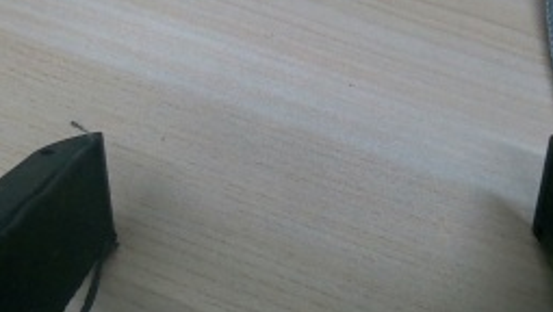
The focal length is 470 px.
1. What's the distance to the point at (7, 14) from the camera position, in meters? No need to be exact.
approximately 0.12 metres
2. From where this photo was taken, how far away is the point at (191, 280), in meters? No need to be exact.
approximately 0.10 metres
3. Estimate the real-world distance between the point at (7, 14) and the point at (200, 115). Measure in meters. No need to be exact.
approximately 0.06 metres
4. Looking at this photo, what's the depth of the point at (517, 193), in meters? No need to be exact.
approximately 0.10 metres
